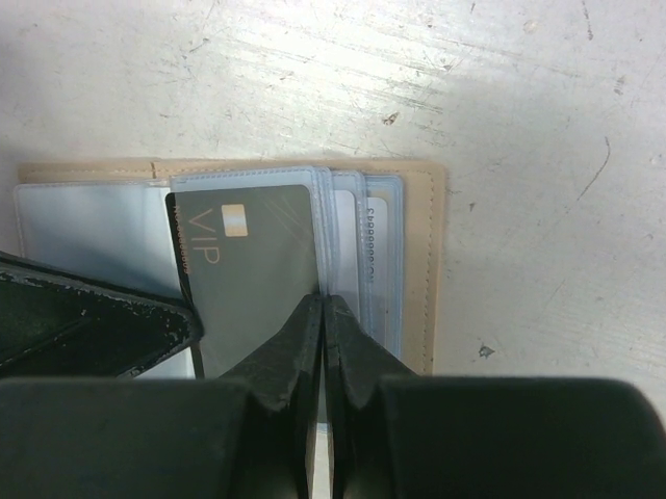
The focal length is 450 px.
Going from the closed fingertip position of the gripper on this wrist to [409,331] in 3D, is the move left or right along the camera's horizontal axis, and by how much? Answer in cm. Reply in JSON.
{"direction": "right", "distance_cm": 3.1}

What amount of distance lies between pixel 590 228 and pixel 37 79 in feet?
0.654

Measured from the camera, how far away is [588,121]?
0.134 meters

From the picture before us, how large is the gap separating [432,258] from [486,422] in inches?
4.92

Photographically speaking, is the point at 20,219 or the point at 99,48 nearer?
the point at 99,48

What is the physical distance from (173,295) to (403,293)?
8.6 cm

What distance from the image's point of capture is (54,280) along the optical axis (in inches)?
5.43

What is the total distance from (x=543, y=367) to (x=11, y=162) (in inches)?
8.43

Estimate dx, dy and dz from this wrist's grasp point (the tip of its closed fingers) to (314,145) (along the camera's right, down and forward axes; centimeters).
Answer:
(-0.2, -5.3, 0.2)

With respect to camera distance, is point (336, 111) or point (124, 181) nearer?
point (336, 111)

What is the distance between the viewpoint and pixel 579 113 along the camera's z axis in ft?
0.440

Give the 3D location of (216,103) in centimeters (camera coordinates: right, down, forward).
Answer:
(-4.0, -5.0, 15.4)

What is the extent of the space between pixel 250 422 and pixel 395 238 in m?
0.118

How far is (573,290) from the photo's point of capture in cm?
14.8

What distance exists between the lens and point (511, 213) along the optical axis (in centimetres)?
14.5

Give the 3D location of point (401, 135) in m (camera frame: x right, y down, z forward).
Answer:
(0.022, -0.037, 0.145)

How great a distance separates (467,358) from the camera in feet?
0.528

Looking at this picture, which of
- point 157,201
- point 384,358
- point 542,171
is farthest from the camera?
point 157,201

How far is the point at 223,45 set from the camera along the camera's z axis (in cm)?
14.8

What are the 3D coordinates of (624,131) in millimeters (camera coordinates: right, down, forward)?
(87, -35, 133)

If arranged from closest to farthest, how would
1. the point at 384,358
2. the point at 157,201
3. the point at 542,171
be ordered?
the point at 384,358
the point at 542,171
the point at 157,201

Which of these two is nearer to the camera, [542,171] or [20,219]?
[542,171]

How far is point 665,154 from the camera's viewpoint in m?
0.133

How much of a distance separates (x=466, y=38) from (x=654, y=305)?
103mm

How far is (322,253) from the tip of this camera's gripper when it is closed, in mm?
17

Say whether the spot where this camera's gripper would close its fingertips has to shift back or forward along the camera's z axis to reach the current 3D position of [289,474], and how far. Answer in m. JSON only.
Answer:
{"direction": "back", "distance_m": 0.091}

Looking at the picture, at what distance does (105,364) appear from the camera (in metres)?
0.146
